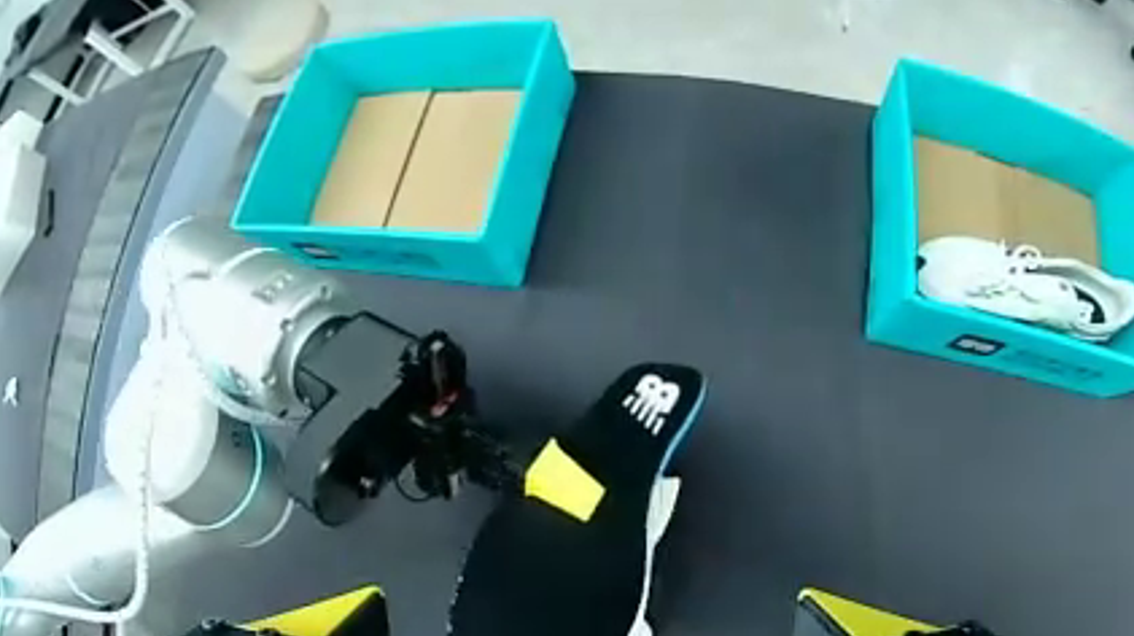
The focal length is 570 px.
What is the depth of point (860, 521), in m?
0.55
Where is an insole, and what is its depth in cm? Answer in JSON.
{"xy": [540, 634], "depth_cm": 23.8}
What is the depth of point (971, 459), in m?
0.53
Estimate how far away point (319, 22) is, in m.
1.27
